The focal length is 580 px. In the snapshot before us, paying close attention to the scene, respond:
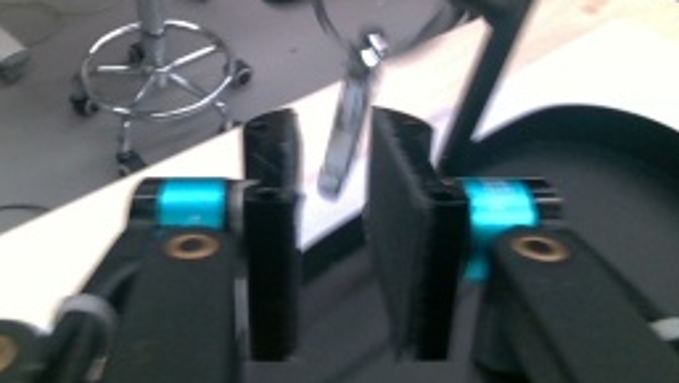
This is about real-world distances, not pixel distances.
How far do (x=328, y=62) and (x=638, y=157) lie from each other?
116.7 cm

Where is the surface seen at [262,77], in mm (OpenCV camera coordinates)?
(-190, -279, 1382)

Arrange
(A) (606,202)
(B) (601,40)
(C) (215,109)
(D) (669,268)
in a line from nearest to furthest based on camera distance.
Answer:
1. (D) (669,268)
2. (A) (606,202)
3. (B) (601,40)
4. (C) (215,109)

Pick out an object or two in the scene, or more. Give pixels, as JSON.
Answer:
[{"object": "silver key", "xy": [347, 122]}]

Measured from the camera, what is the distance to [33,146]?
112.9cm

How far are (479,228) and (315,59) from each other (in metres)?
1.422

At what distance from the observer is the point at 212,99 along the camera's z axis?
4.086ft

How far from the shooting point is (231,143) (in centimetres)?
35.3

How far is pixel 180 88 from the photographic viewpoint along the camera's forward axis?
1292 mm

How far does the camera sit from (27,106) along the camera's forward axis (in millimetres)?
1200

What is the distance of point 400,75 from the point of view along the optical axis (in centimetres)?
41.8

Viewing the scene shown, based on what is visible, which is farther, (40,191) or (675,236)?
(40,191)

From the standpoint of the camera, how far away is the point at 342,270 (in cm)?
28.3

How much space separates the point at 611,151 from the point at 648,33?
0.166m

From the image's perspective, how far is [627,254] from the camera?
0.314 meters

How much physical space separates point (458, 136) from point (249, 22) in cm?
137.5

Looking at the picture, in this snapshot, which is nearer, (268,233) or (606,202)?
(268,233)

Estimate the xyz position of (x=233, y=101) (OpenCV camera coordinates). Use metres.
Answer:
(-0.249, -0.211, 1.318)
